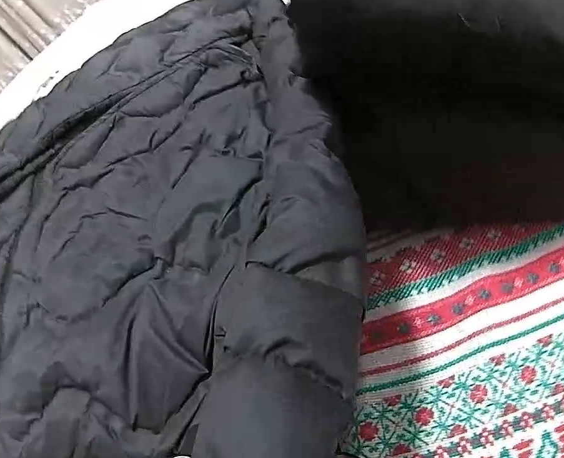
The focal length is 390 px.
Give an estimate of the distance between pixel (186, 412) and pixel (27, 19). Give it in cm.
About 273.4 cm.
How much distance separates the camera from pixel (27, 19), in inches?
Depth: 72.3 in.
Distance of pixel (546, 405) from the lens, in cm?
Estimated at 11.7 cm.
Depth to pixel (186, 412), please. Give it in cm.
14.9 cm, roughly.
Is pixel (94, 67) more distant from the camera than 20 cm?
Yep
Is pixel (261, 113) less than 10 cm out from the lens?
Nope
